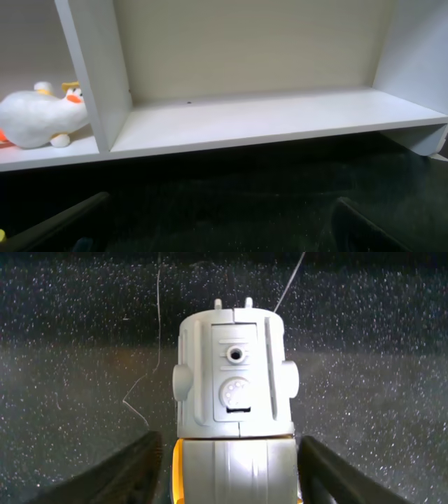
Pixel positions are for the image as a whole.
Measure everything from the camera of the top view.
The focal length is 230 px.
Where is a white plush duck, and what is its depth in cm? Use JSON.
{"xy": [38, 120], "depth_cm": 28.4}
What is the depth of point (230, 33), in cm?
43.4
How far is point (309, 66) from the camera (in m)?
0.494
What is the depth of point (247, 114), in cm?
39.6
